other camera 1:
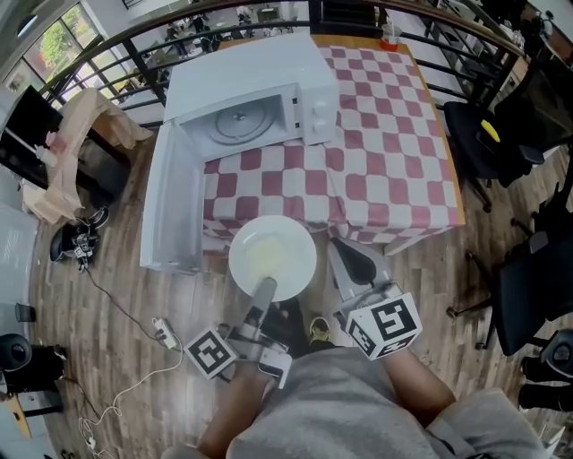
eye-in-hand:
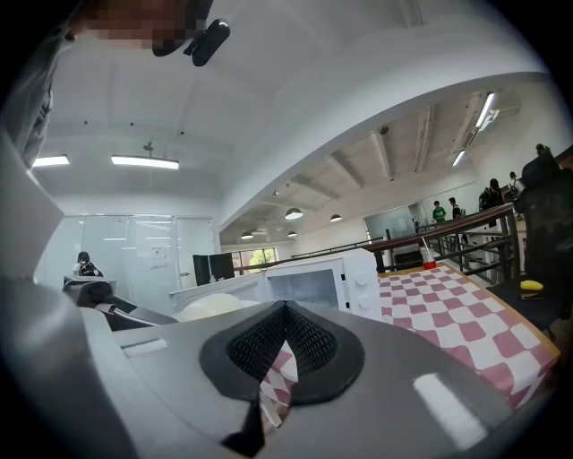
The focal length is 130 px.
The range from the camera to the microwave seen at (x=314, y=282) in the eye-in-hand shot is 0.73m.
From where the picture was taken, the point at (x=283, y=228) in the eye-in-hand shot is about 5.73m away.
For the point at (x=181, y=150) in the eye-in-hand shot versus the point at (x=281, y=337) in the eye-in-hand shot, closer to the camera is the point at (x=281, y=337) in the eye-in-hand shot.
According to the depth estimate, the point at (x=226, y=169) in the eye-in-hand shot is 3.15m from the camera.
